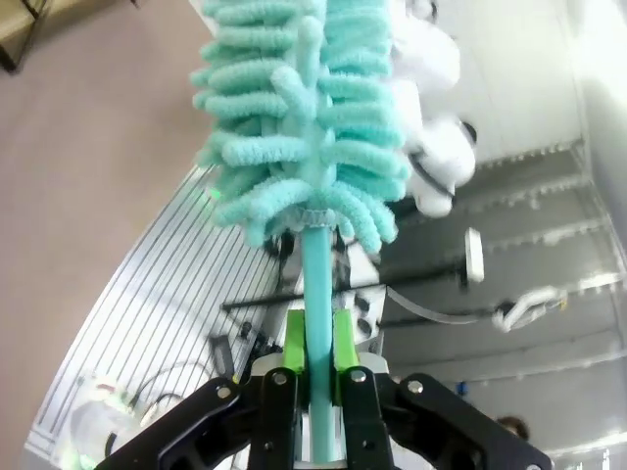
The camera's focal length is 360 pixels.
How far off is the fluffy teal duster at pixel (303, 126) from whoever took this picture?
4 in
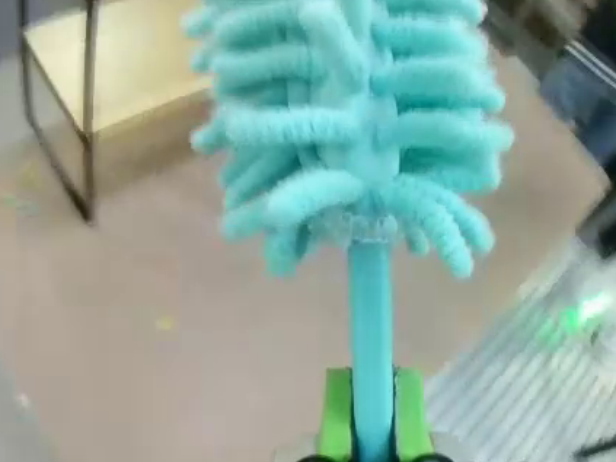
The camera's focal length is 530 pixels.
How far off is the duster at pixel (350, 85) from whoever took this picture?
4 in
